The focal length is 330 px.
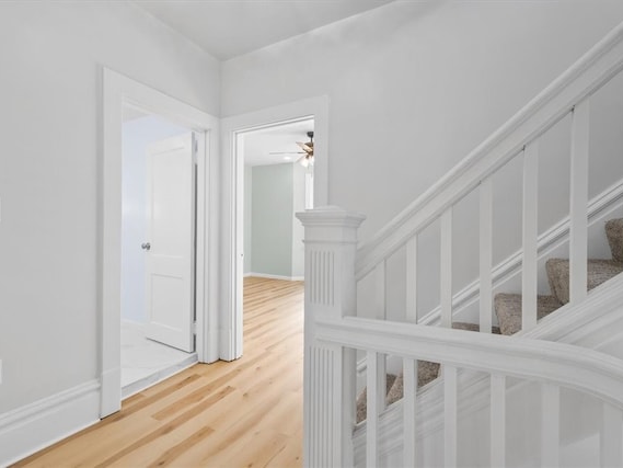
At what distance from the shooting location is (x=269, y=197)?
731 centimetres

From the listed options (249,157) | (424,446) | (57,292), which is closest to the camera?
(424,446)

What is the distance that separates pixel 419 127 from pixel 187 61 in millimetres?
1766

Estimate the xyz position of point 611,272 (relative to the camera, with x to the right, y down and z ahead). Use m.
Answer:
(1.04, 0.13, 1.19)

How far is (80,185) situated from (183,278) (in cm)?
122

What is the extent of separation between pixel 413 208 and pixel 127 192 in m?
3.52

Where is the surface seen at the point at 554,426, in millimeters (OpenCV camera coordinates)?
(598, 476, 839)

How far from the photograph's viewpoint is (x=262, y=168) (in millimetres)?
7355

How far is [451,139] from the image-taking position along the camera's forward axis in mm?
1958

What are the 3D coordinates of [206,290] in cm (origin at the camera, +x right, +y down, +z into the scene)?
(-88, 47, 268)

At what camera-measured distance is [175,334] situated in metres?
2.85

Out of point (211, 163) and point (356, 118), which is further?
point (211, 163)

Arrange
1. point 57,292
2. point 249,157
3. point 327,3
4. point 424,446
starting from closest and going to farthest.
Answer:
point 424,446 → point 57,292 → point 327,3 → point 249,157

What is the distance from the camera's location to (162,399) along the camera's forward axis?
6.90 feet

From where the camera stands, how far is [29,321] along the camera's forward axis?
158 cm

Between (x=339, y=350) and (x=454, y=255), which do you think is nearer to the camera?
(x=339, y=350)

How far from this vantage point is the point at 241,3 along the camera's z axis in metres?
2.06

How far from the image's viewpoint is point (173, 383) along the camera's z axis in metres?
2.33

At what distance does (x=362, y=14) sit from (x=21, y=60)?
6.42 feet

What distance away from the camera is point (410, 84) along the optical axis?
2.05m

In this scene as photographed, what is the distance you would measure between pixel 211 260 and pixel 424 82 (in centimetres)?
200

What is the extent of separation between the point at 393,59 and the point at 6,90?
210 centimetres
